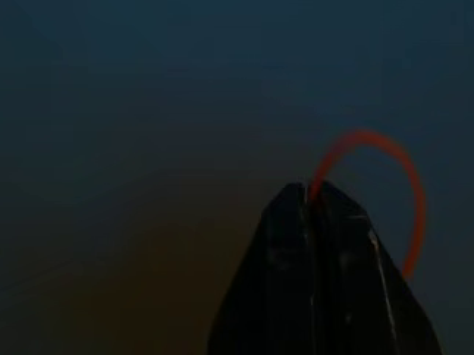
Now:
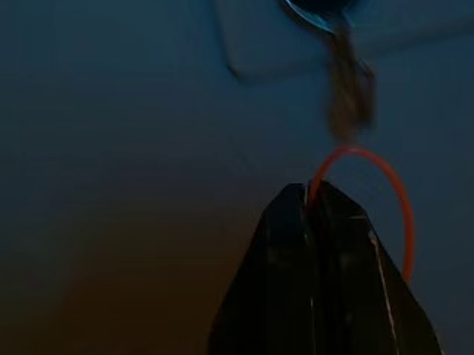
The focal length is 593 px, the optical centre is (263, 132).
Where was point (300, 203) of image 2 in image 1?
on the gripper
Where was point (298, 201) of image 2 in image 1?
on the gripper
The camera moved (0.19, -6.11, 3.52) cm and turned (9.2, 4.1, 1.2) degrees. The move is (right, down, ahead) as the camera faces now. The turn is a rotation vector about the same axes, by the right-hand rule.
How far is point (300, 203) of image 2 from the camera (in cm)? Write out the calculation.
In image 1: it moves with the camera, so can't triangulate
Estimated depth ≈ 9.9 cm
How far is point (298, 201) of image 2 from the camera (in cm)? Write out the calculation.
In image 1: it moves with the camera, so can't triangulate
Estimated depth ≈ 9.9 cm
